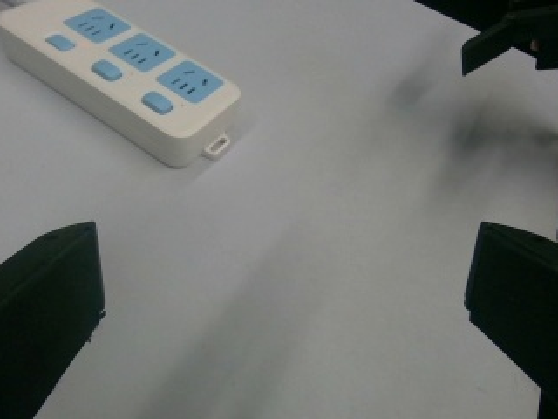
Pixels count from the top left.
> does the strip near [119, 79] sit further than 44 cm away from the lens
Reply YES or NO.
NO
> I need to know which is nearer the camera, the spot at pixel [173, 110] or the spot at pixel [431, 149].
The spot at pixel [173, 110] is the nearer one.
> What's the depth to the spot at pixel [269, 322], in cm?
Estimated at 19.7 cm.
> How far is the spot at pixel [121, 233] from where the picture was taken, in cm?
Depth: 20.2 cm.
